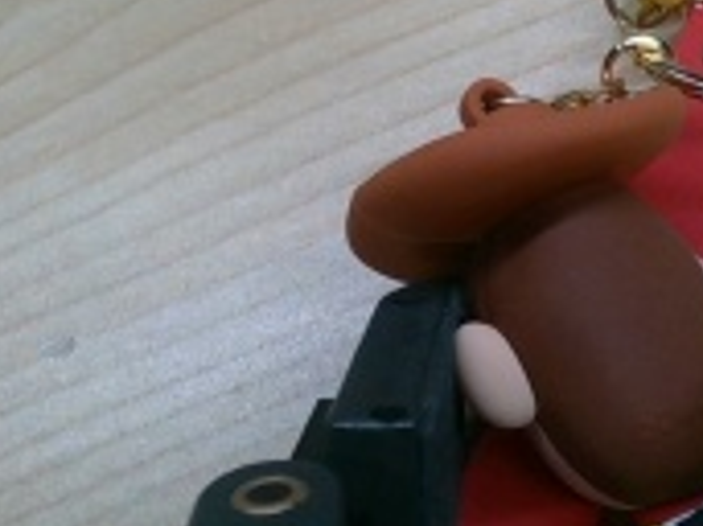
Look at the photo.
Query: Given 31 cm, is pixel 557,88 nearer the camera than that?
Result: yes
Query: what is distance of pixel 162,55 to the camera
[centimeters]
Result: 14.2 cm
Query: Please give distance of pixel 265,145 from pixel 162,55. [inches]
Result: 0.9 in
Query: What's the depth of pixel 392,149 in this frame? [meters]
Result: 0.129 m
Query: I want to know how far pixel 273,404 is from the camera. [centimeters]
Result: 11.6 cm
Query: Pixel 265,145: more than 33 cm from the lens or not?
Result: no
